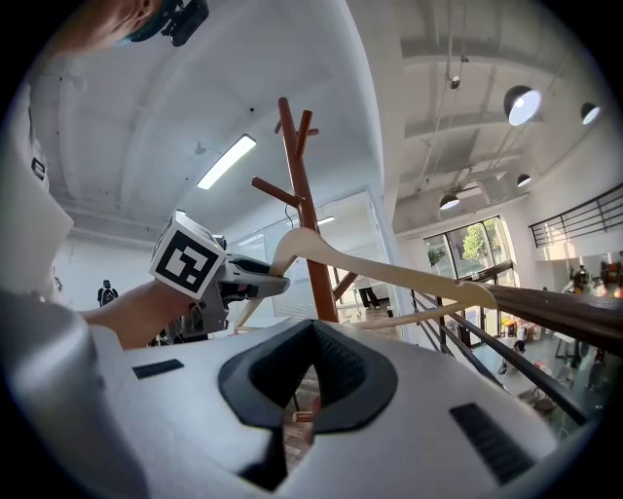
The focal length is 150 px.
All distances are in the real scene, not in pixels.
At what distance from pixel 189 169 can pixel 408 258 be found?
20.598 ft

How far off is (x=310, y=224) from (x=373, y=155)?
238.6 centimetres

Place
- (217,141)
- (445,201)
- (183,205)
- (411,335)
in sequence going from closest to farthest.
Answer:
(411,335) → (217,141) → (445,201) → (183,205)

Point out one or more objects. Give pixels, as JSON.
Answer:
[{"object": "hanger", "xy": [389, 268]}]

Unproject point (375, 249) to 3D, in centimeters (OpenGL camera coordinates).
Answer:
(203.7, -2.5, -461.9)

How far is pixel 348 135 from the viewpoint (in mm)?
2224

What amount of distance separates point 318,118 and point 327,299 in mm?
2816

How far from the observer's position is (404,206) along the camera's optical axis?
428.3 cm

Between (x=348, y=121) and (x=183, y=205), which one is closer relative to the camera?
(x=348, y=121)

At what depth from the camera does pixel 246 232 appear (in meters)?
3.090

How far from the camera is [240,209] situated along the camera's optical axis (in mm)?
3304

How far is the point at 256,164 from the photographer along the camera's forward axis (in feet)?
8.697

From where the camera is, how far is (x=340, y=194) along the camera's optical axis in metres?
2.244

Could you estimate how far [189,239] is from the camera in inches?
4.88

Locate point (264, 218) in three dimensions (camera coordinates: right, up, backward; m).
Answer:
(-1.008, 0.606, -2.906)

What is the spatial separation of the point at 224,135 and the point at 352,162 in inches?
88.99

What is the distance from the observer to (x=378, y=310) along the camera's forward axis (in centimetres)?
398.7

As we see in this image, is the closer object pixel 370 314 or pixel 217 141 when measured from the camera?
pixel 217 141
